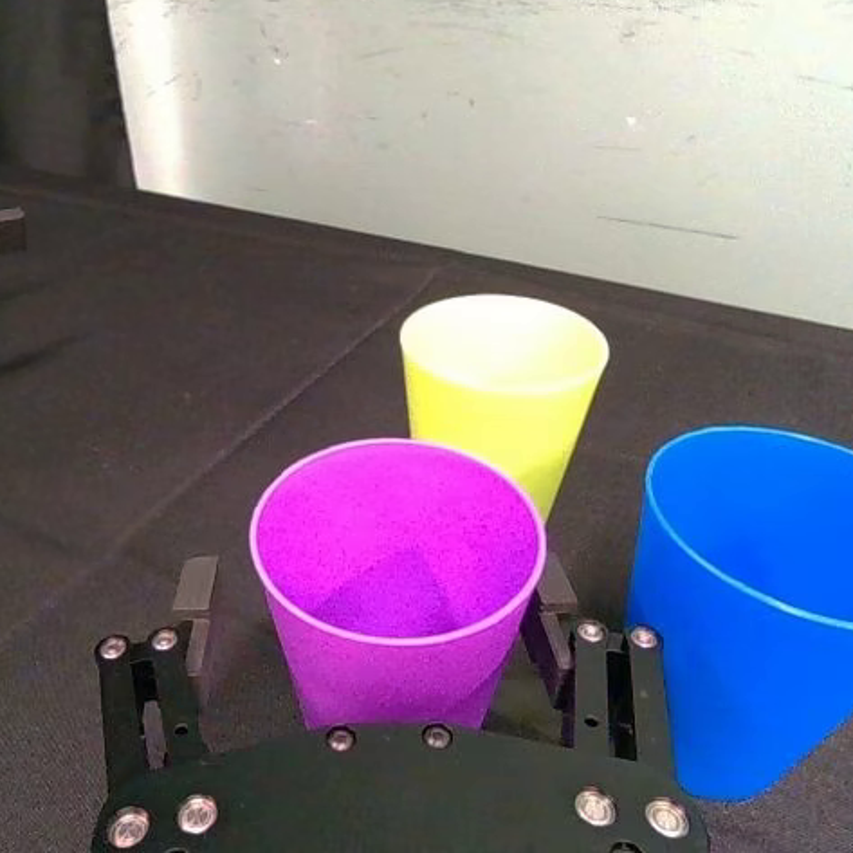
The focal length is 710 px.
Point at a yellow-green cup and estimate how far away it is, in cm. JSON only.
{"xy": [504, 370], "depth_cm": 25.0}
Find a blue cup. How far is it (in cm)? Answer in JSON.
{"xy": [763, 563], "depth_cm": 19.2}
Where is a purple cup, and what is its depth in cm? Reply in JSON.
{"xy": [399, 550], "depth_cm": 20.5}
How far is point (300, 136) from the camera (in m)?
0.84
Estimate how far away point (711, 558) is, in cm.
19.9
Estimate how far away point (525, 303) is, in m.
0.24
